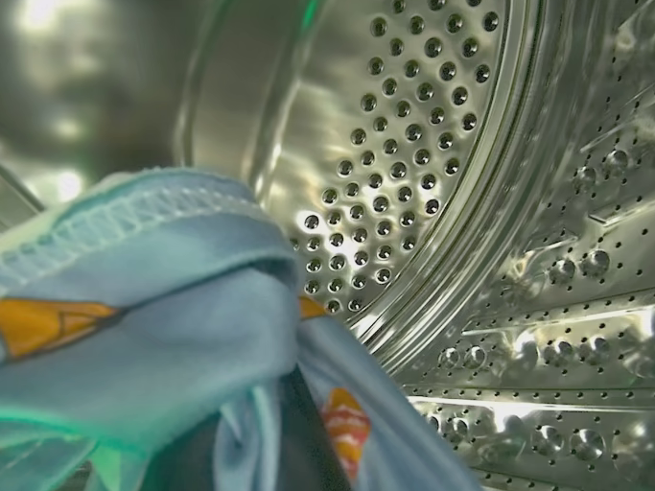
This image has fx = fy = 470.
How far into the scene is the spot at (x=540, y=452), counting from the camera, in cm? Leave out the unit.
23.6
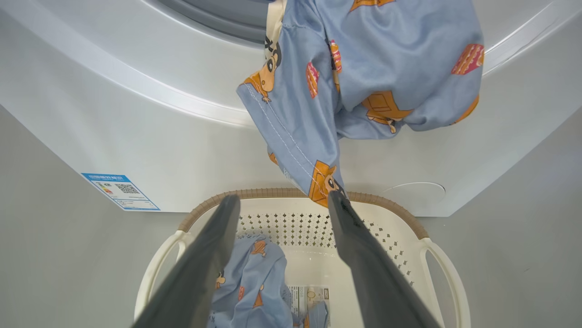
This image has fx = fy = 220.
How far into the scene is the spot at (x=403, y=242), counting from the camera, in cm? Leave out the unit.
27.3
